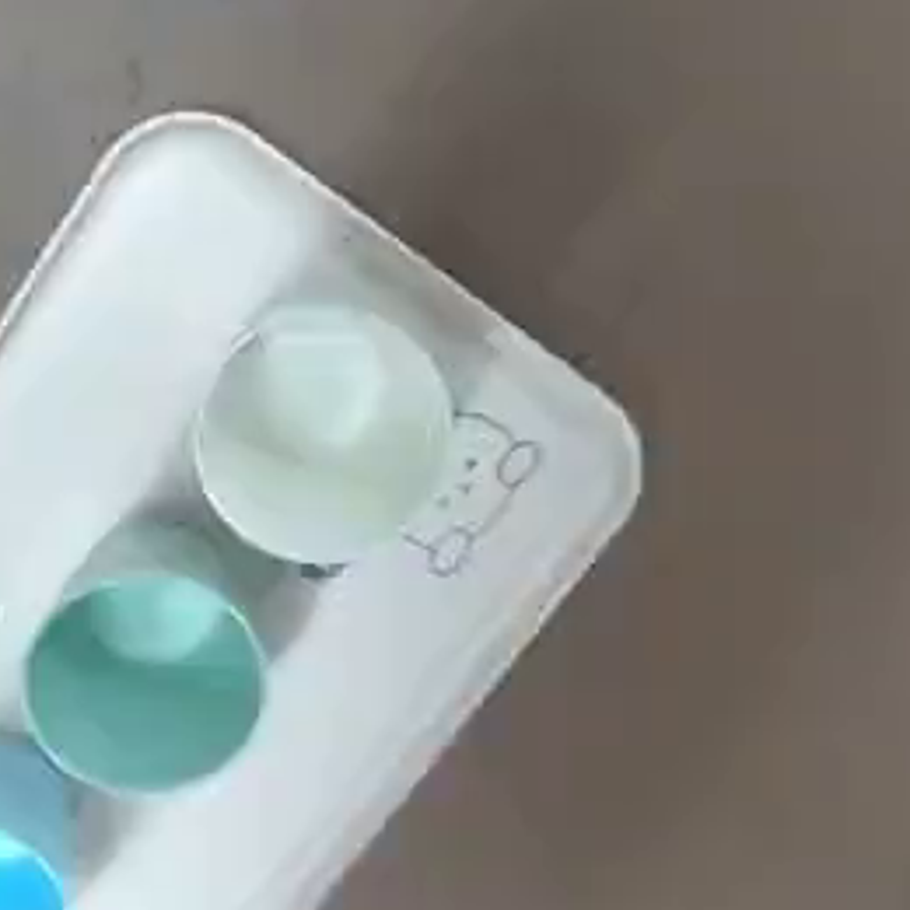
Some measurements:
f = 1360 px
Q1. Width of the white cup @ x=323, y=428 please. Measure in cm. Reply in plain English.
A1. Edge to edge, the white cup @ x=323, y=428 spans 7.6 cm.

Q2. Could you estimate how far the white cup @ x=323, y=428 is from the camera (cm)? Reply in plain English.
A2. Looking through the camera, the white cup @ x=323, y=428 is about 44.1 cm away.

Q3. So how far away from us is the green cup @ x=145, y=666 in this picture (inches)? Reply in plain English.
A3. In this image, the depth of the green cup @ x=145, y=666 is roughly 19.2 in.

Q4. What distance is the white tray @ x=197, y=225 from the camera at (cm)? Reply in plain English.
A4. The distance from the camera to the white tray @ x=197, y=225 is 45.0 cm.

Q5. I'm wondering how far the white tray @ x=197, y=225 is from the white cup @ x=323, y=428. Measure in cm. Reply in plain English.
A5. From the white cup @ x=323, y=428 to the white tray @ x=197, y=225 it is 8.1 cm.

